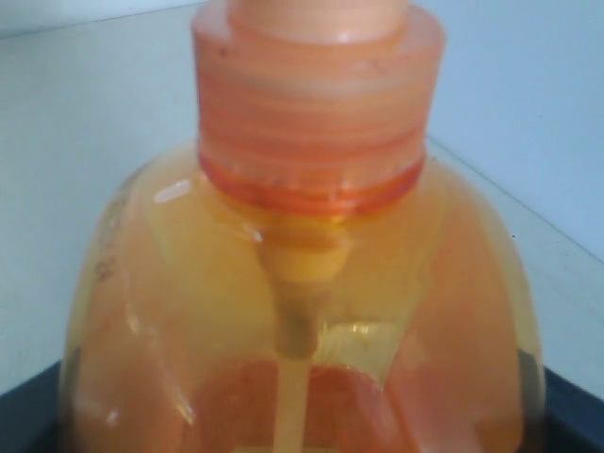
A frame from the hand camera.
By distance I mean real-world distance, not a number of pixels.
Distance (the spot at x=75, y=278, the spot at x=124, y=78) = 0.258 metres
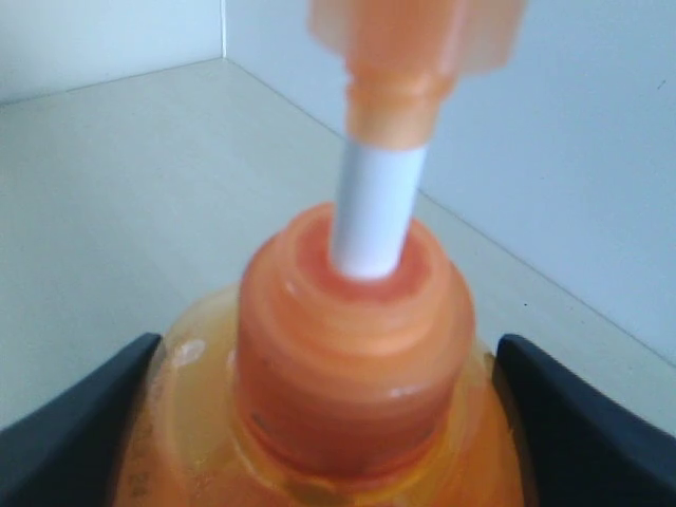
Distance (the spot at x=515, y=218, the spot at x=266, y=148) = 0.251 metres
